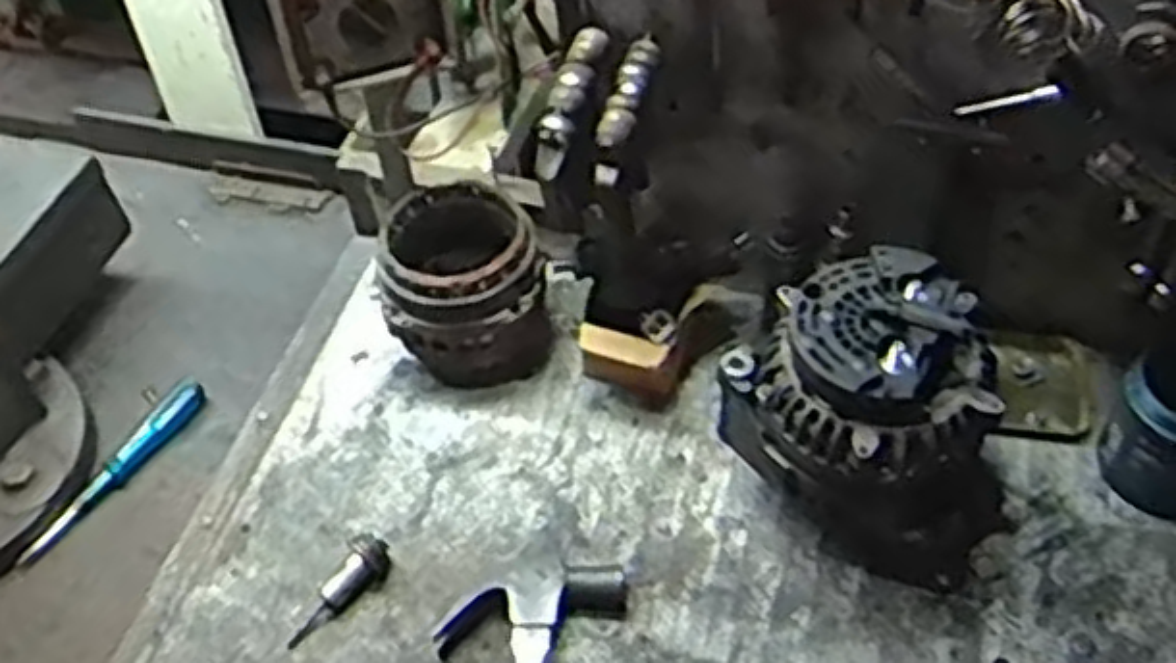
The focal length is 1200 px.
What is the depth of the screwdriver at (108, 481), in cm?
98.9
